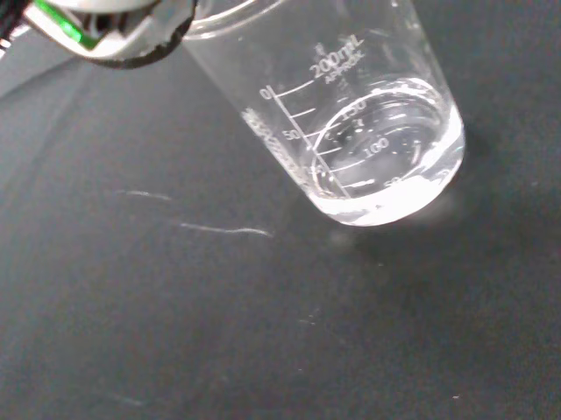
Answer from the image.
point (346, 324) depth estimate - 183 millimeters.
point (546, 304) distance from lens - 152 millimeters.
point (248, 376) camera depth - 191 millimeters.
front-most of point (205, 199), point (96, 379) - Point (96, 379).
point (240, 293) camera distance - 217 millimeters.
point (133, 124) z-depth - 365 millimeters.
